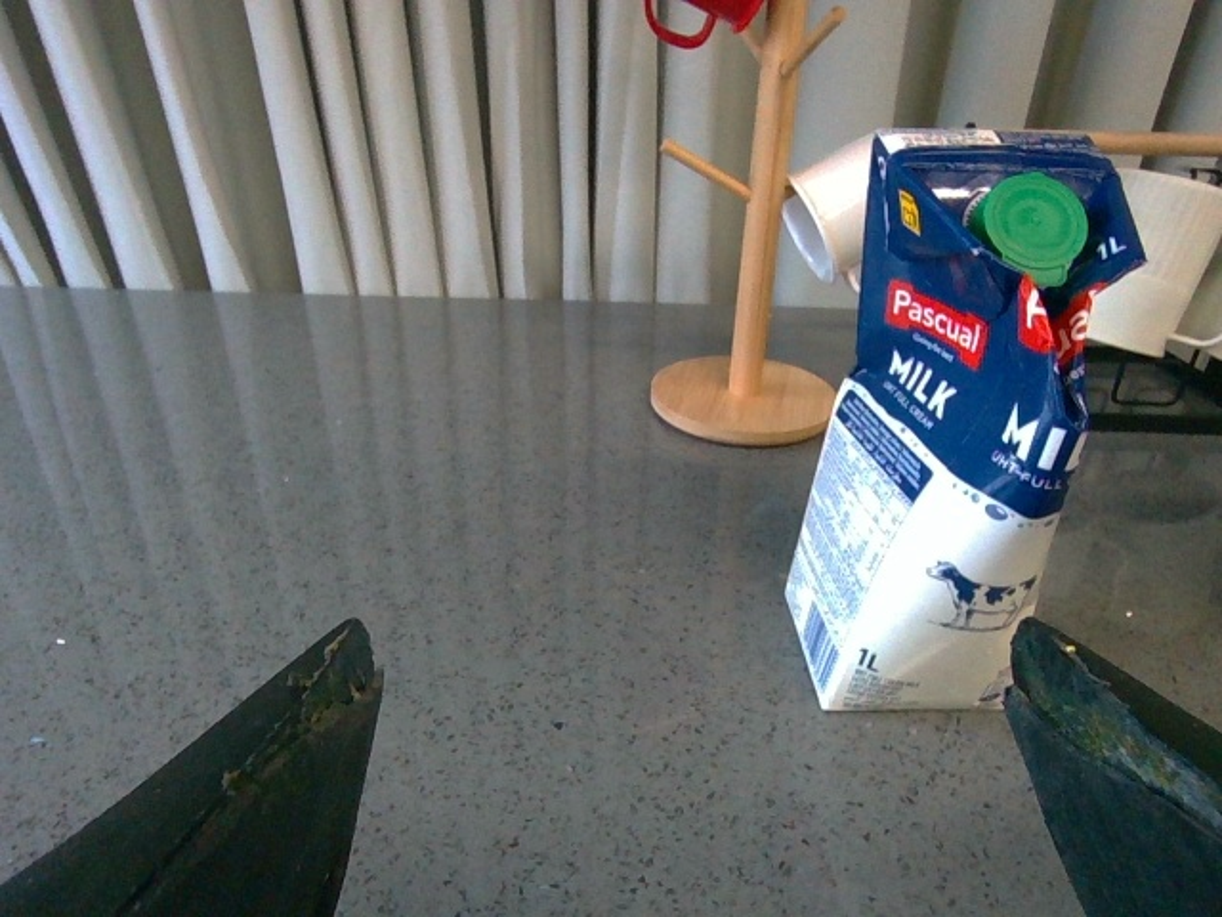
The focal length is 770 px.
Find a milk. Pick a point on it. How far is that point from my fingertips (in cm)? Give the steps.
Where the fingertips would meet: at (677, 630), depth ≈ 10.2 cm
Milk: at (955, 442), depth ≈ 23.1 cm
Ahead = object depth - fingertip depth = 23.1 - 10.2 = 12.9 cm
Right of the fingertips ≈ 9.6 cm
Down from the fingertips ≈ -3.0 cm
Distance = √(ahead² + right² + down²) = √(12.9² + 9.6² + (-3.0)²) = 16.4 cm
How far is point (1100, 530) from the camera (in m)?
0.409
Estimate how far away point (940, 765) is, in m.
0.272
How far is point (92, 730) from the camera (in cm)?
27.1
